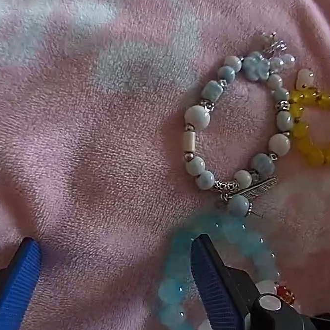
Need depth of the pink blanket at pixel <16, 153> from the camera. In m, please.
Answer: 0.10 metres.
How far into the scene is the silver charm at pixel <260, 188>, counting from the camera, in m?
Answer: 0.13 metres.
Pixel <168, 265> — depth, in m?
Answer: 0.12 metres.
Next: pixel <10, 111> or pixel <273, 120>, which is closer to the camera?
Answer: Pixel <10, 111>.
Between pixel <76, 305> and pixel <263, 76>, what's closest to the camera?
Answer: Pixel <76, 305>.
